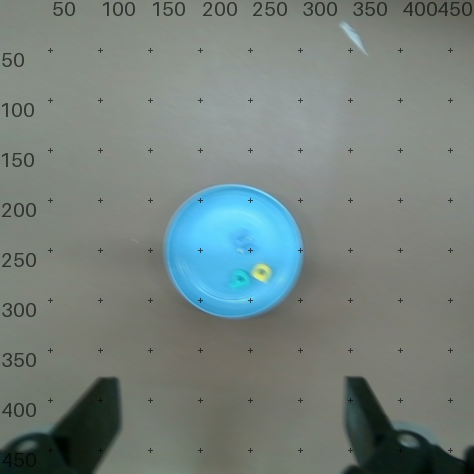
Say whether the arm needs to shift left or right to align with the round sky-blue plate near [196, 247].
left

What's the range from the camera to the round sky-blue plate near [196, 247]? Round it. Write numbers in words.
fifty-seven centimetres

